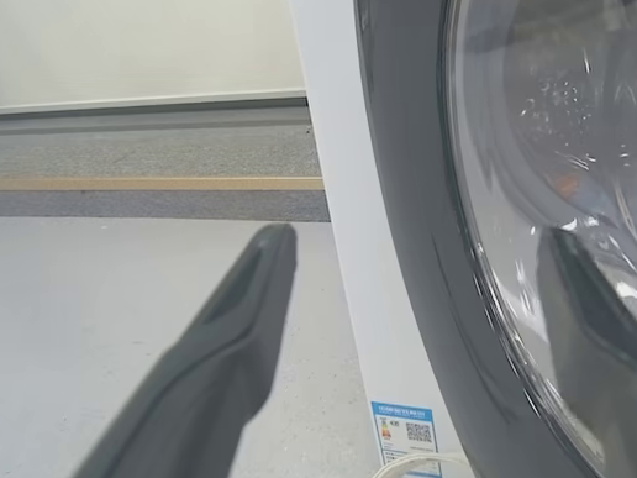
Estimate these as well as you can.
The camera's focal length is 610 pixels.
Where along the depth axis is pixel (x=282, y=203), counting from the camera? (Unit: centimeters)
It's about 145.9 centimeters away.

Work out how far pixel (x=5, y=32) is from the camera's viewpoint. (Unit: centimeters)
The camera is 200.2 centimeters from pixel (x=5, y=32).

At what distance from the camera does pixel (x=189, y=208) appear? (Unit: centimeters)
157.2 centimeters, roughly.

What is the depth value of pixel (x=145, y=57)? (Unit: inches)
The depth is 73.9 inches.

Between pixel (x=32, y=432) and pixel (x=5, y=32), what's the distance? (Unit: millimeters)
They're about 1465 millimeters apart.

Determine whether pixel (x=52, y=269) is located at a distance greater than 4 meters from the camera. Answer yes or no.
No

